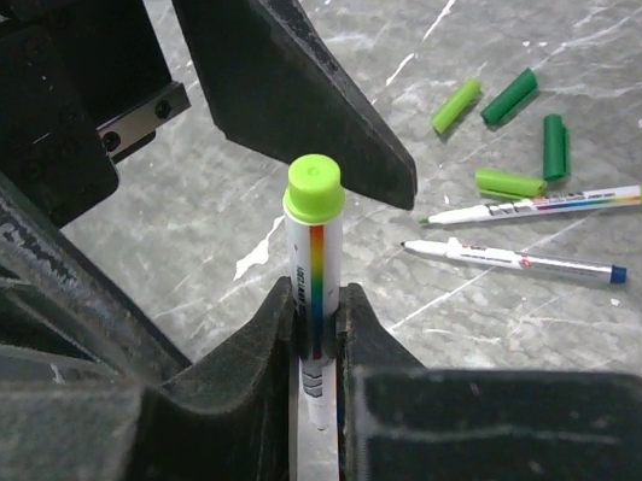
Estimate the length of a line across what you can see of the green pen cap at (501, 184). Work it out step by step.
Real size ≈ 4.1 cm
Edges: (475, 179), (542, 192)
Size in pixels = √((542 − 475)² + (192 − 179)²) = 68 px
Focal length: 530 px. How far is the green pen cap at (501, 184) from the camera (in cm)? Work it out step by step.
Depth = focal length × real size ÷ size in pixels = 530 × 4.1 ÷ 68 = 32.0 cm
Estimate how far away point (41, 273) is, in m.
0.088
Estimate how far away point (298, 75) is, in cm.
12.8
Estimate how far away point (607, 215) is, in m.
0.303
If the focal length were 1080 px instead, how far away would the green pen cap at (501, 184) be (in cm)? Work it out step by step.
Depth = focal length × real size ÷ size in pixels = 1080 × 4.1 ÷ 68 = 65.1 cm
